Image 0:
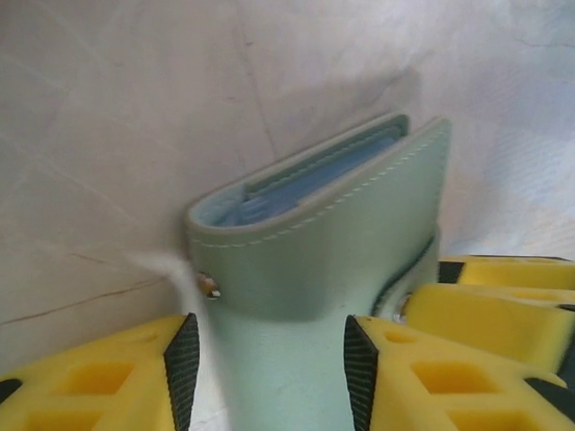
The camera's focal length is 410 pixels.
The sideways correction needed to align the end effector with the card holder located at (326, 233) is 0.012 m right.
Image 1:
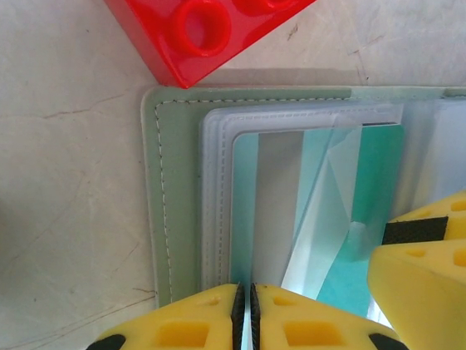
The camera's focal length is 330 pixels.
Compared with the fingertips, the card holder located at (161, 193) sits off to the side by 0.022 m left.
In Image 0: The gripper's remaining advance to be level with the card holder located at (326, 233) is 0.007 m.
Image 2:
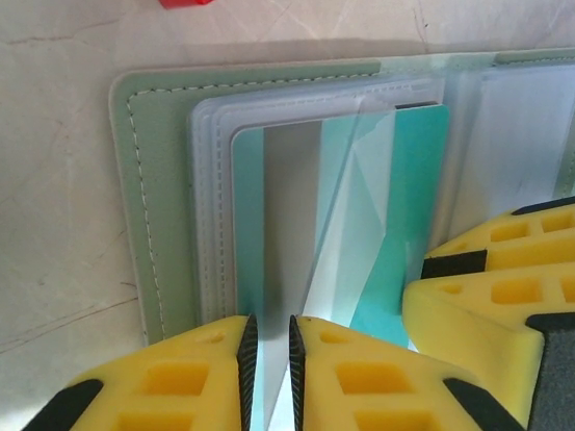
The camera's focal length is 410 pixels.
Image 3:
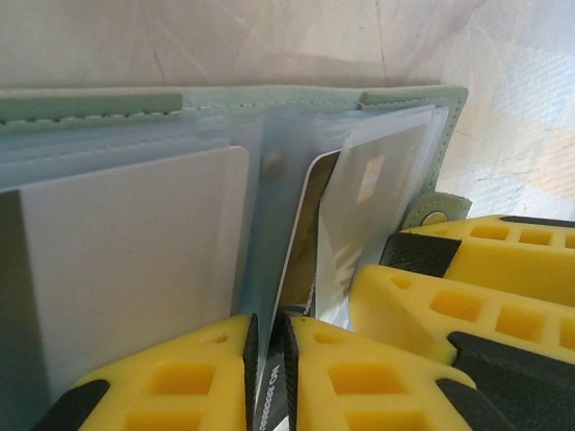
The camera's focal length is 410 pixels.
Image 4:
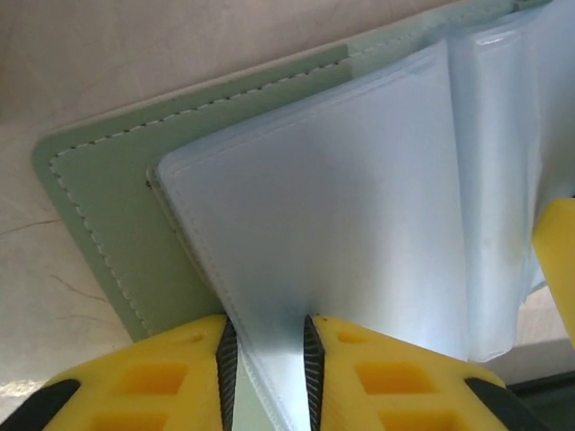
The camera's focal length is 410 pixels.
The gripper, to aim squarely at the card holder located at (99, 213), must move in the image up.
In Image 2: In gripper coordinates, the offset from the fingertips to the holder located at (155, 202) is 0.023 m left, 0.033 m up and 0.003 m forward.
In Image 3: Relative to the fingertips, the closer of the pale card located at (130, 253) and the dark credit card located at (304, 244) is the dark credit card.
